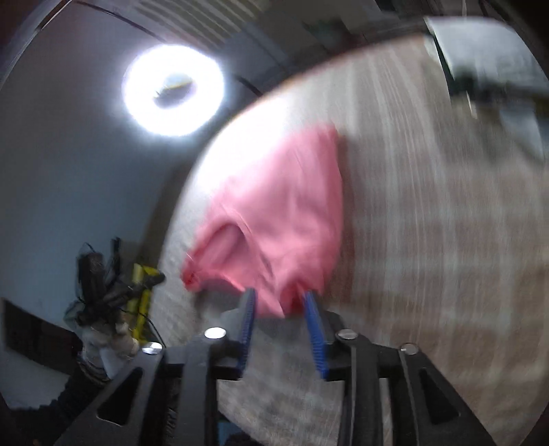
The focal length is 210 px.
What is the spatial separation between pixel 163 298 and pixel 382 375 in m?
0.531

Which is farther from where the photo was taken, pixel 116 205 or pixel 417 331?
pixel 116 205

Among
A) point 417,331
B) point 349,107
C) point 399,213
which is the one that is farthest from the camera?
point 349,107

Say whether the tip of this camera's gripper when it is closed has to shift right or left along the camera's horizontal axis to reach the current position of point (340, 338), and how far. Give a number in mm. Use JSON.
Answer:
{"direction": "right", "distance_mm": 25}

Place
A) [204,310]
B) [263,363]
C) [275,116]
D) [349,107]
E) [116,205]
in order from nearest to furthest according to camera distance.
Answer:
[263,363] → [349,107] → [204,310] → [275,116] → [116,205]

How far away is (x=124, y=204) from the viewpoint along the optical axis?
2123 millimetres

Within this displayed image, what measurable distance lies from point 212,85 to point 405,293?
0.647 meters

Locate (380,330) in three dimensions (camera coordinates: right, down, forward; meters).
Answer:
(0.079, 0.070, 0.136)

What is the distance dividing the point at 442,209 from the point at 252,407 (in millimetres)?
274

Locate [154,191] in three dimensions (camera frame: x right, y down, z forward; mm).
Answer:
(-1580, -626, 2369)

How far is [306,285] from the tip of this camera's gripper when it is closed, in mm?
49

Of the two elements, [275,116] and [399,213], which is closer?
[399,213]

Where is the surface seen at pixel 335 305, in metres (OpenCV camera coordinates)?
(0.051, 0.057, 0.173)

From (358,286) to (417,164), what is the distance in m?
0.127

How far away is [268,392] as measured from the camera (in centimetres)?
18.0

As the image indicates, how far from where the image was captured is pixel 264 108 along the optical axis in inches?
17.92

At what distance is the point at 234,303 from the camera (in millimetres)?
270

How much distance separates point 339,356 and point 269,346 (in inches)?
6.06

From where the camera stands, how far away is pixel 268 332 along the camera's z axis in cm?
21.2

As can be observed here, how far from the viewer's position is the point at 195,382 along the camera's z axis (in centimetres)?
5.2

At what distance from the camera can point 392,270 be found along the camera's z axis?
147 mm

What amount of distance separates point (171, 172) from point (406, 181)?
289.5 cm

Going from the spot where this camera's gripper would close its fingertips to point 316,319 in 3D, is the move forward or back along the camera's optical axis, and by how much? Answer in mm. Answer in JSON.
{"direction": "back", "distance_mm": 37}

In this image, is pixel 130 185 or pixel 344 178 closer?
pixel 344 178

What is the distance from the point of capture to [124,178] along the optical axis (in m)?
2.046

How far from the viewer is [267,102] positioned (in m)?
0.460

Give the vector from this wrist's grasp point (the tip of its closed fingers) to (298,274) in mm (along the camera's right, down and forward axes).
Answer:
(17, -7, 44)
